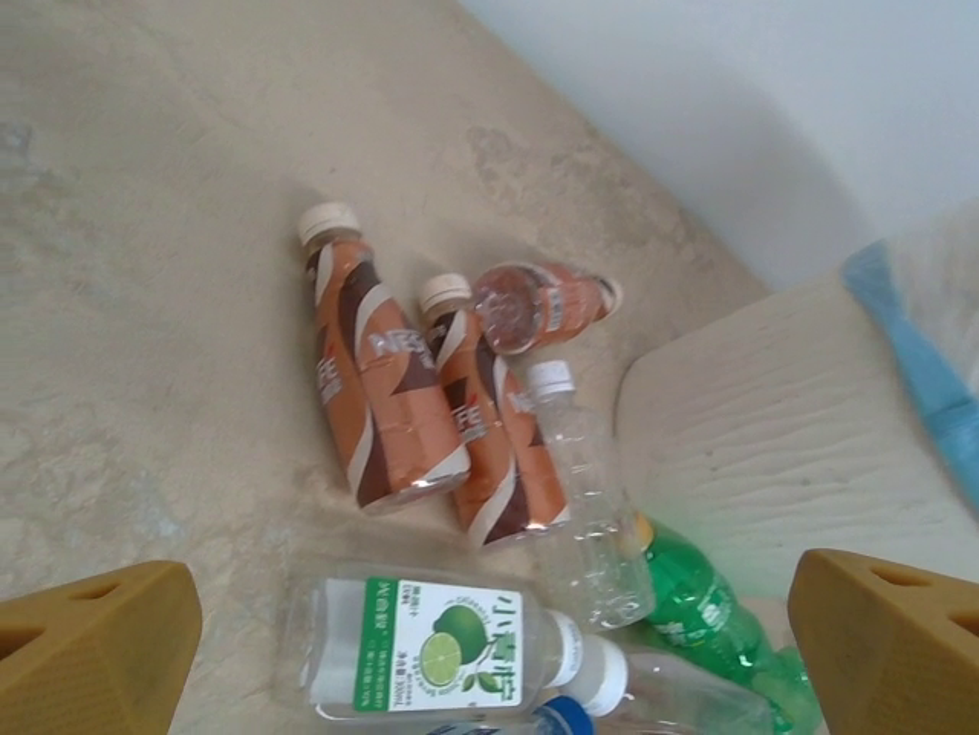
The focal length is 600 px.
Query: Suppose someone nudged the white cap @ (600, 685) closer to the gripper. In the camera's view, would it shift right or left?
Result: left
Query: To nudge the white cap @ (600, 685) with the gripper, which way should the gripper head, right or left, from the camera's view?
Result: right
